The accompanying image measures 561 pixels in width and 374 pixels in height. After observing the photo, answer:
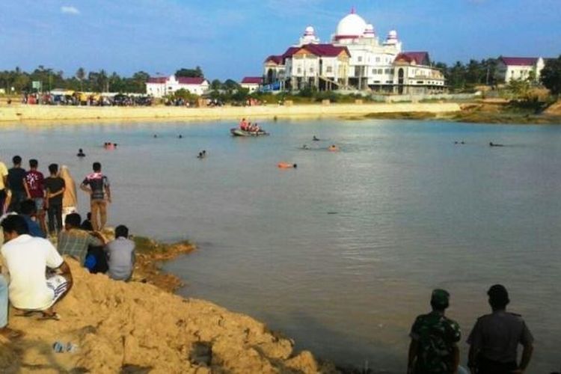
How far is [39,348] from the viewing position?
5680 mm

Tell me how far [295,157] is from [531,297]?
2592 centimetres

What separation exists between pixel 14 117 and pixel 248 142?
2776 cm

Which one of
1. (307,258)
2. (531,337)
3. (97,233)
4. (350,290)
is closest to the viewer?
(531,337)

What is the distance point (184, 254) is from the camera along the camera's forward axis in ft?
42.9

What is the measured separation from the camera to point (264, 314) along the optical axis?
9562 mm

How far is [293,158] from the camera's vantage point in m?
35.2

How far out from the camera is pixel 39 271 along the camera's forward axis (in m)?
6.07

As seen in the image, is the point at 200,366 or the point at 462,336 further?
the point at 462,336

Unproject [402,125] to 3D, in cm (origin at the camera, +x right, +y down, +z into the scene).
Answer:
(1470, -742, 7606)

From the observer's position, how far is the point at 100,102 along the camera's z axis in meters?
78.2

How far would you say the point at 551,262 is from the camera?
42.1ft

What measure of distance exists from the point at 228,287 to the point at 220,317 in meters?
3.51

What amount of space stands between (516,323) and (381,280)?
239 inches

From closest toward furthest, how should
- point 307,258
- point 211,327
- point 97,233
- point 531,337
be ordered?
1. point 531,337
2. point 211,327
3. point 97,233
4. point 307,258

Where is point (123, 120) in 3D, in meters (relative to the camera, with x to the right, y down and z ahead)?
(-17.36, -7.34, 70.12)

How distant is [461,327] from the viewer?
9000 millimetres

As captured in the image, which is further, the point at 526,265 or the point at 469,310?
the point at 526,265

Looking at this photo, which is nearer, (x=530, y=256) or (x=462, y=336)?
(x=462, y=336)

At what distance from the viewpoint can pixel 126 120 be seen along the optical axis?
232ft

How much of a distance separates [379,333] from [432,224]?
8.28m

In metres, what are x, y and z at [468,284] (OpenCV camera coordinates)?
(3.31, 1.72, 11.13)

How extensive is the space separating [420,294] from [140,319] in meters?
5.42
